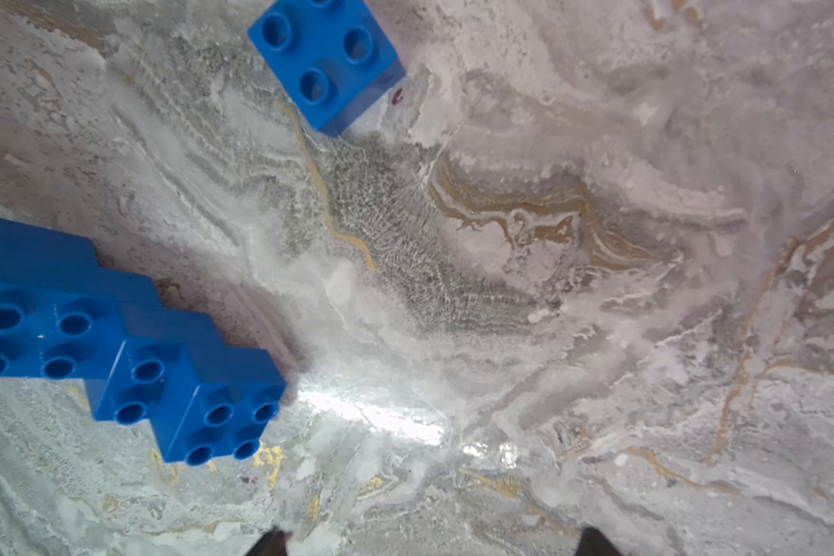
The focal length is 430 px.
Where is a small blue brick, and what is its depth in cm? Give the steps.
Pixel: (319, 37)
Endpoints: (279, 80), (372, 15)
Size in the image = √((372 - 279)² + (80 - 15)²) = 113 px
Real size ≈ 3.1 cm
Depth = focal length · real size / size in the image = 430 · 3.1 / 113 = 11.8 cm
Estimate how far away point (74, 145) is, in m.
0.15
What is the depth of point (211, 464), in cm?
18.1
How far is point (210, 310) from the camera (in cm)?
16.5
